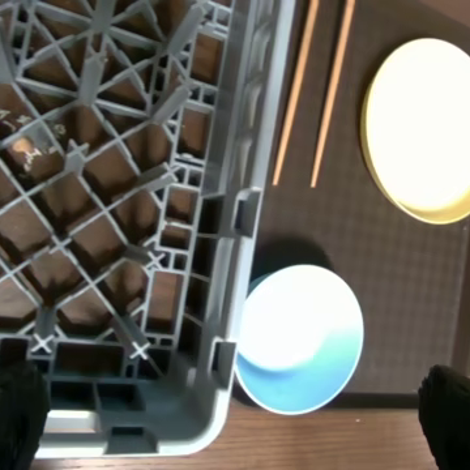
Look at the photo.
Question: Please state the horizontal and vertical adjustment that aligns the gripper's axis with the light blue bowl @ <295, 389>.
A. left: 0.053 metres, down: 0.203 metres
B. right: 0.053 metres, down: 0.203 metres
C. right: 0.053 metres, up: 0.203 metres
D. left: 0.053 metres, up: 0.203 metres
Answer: B

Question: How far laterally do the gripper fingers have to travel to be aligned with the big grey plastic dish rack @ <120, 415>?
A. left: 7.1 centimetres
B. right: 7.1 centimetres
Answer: A

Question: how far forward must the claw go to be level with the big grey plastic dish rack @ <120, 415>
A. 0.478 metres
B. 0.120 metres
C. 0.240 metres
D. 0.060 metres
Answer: B

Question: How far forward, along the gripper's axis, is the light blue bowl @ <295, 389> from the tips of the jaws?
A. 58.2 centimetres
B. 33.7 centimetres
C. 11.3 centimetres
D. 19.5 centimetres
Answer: D

